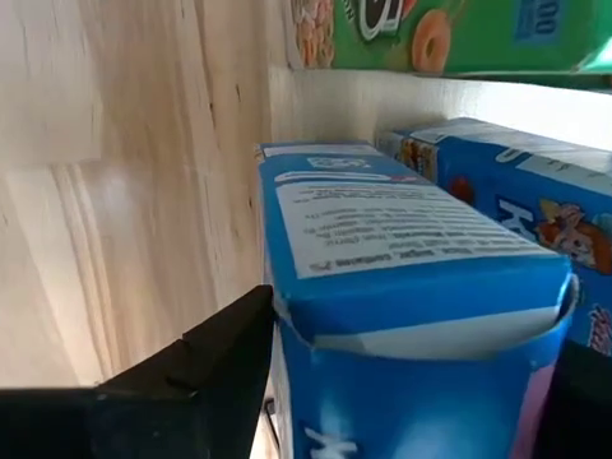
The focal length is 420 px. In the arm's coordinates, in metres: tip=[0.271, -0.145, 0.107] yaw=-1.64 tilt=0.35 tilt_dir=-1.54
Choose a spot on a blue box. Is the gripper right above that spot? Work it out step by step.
Blue box: pixel (418, 293)
Where the gripper would land: (263, 200)
Error right in the picture ≈ -0.012 m (measured parallel to the ground, though from here the point appears right of the landing spot)
Error up in the picture ≈ 0.024 m (measured parallel to the ground, though from here the point appears below the landing spot)
Picture right, in the arm's axes = (cos(yaw), sin(yaw)) = (cos(-1.64), sin(-1.64)) = (-0.069, -0.998)
Picture up, in the arm's axes = (-sin(yaw), cos(yaw)) = (0.998, -0.069)
Move = error right × picture right + error up × picture up = -0.012 × (-0.069, -0.998) + 0.024 × (0.998, -0.069) = (0.025, 0.010) m
New position = tip + move = (0.271, -0.145) + (0.025, 0.010) = (0.296, -0.135) m
Length of the move = √(0.025² + 0.010²) = 0.027 m
Lined up (within 0.02 m)? 0.027 ≥ 0.02, so no
